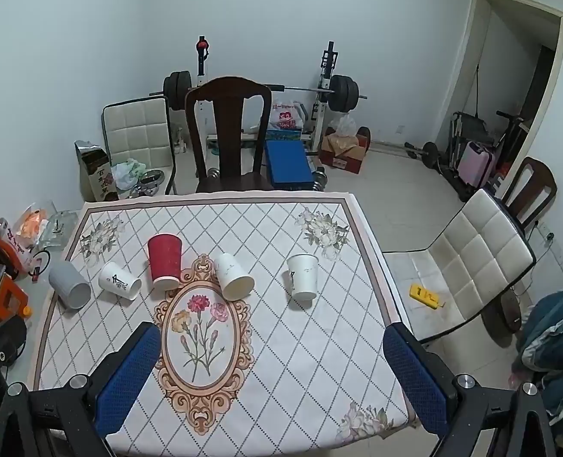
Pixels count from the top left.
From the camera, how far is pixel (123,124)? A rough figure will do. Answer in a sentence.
The camera sees pixel (123,124) at a depth of 1215 millimetres.
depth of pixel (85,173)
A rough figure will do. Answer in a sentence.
In camera coordinates, pixel (85,173) has a depth of 1021 millimetres.
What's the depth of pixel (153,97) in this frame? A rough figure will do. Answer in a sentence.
The estimated depth of pixel (153,97) from the camera is 1195 millimetres.
